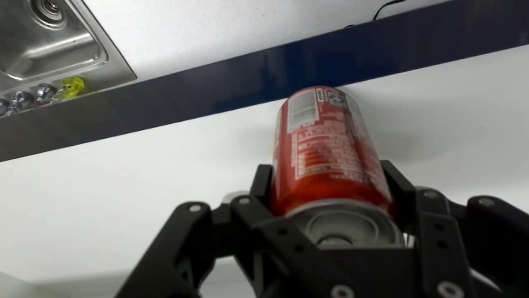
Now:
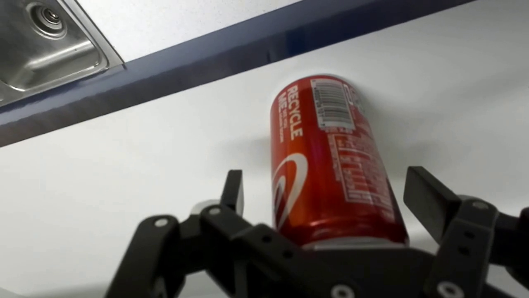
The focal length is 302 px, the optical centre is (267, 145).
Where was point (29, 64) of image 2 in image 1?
[26, 53]
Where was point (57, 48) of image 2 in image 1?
[56, 39]
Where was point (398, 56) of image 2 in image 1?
[376, 98]
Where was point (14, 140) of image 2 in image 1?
[44, 148]
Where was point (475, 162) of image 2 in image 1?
[440, 182]
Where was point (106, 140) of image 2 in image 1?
[127, 151]
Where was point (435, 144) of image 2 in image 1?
[406, 166]
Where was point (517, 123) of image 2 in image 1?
[473, 153]
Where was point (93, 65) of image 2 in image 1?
[92, 58]
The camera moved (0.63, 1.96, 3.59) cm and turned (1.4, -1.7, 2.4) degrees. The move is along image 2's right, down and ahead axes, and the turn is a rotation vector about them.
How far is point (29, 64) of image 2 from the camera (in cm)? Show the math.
Match in image 1: (26, 53)
Lens distortion: small
With the camera's turn undone = (26, 53) rotated by (-1.4, 1.7, -2.4) degrees = (38, 73)
Disparity in x = 38 − 29 = 9 px, too small to triangulate
Depth ≈ 100.3 cm
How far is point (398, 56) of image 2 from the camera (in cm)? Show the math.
Match in image 1: (376, 98)
Lens distortion: small
With the camera's turn undone = (376, 98) rotated by (-1.4, 1.7, -2.4) degrees = (384, 100)
Disparity in y = 100 − 56 = 44 px
Pixels from centre = 100 − 145 = -45 px
Depth = (focal length × move down − pixels from centre × move ahead) / disparity = (302 × 1.96 − (-45) × 3.59) / 44 = (591.92 − (-161.55)) / 44 = 753.47 / 44 = 17.1 cm
